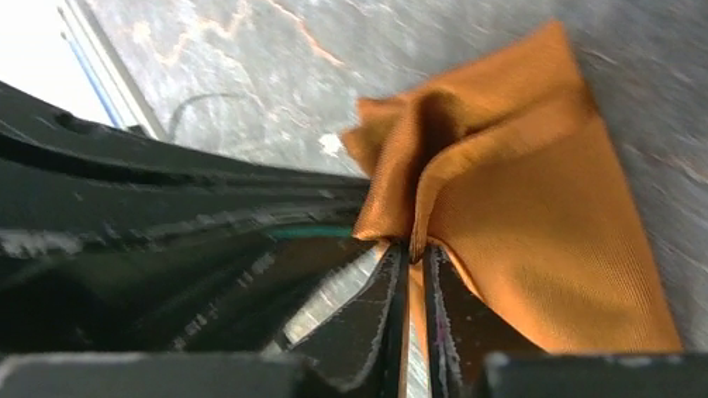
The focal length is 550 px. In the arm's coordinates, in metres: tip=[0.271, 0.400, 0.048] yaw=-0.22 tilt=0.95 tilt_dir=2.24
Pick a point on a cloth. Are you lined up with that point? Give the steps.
Cloth: pixel (490, 163)
Spot straight below the gripper: (416, 256)
Error right in the image: about 0.010 m
Error up in the image: about 0.025 m
Image right, in the arm's axes = (cos(yaw), sin(yaw)) = (cos(-0.22), sin(-0.22)) = (0.976, -0.218)
Image up, in the arm's axes = (-sin(yaw), cos(yaw)) = (0.218, 0.976)
Move = error right * image right + error up * image up = 0.010 * (0.976, -0.218) + 0.025 * (0.218, 0.976) = (0.015, 0.022) m
New position = tip + move = (0.271, 0.400) + (0.015, 0.022) = (0.286, 0.422) m
Distance to move = sqrt(0.015^2 + 0.022^2) = 0.027 m
Lined up (within 0.02 m)? 0.027 >= 0.02, so no
